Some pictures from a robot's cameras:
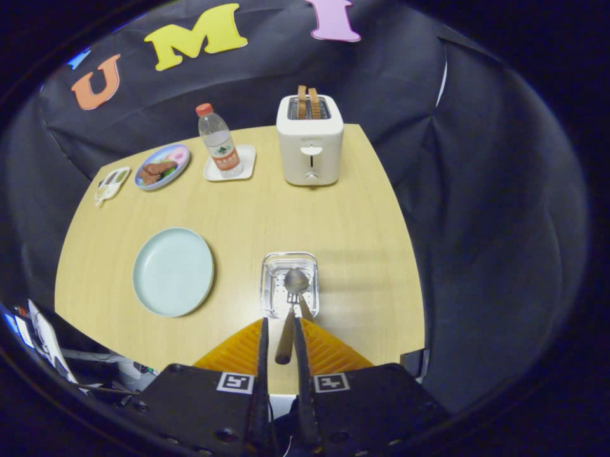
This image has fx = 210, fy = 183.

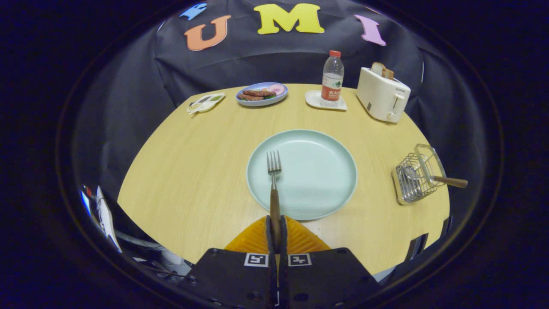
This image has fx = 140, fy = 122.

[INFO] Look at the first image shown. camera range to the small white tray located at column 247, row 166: 49.2 centimetres
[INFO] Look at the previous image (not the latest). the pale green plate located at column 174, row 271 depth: 35.2 centimetres
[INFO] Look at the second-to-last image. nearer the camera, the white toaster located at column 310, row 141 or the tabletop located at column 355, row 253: the white toaster
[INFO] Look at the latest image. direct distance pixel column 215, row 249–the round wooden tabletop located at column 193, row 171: 28.3 centimetres
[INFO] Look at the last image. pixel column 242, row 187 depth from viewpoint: 25.9 centimetres
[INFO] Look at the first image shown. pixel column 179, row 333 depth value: 28.8 centimetres
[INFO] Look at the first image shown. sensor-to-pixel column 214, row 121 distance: 32.4 centimetres
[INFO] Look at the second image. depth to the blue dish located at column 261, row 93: 46.0 centimetres
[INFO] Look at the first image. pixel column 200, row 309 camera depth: 32.0 centimetres
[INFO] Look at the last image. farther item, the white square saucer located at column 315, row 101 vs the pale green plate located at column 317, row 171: the white square saucer
